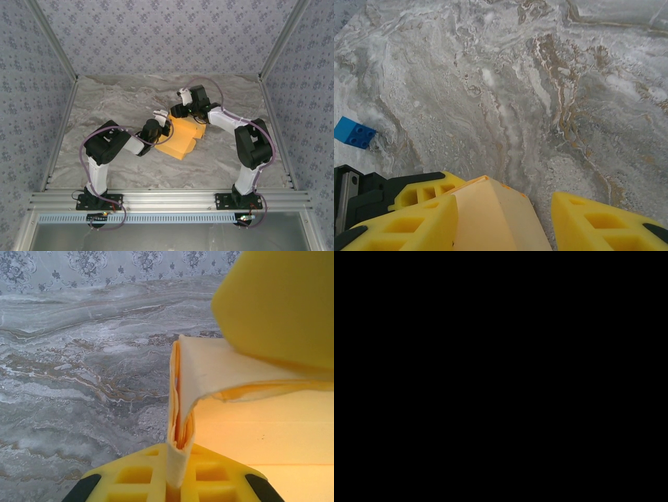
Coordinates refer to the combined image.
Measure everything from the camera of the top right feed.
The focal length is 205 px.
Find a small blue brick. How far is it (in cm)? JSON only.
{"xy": [354, 132], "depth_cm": 27.8}
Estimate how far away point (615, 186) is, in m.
0.177
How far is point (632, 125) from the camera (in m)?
0.190
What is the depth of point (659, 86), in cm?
19.5
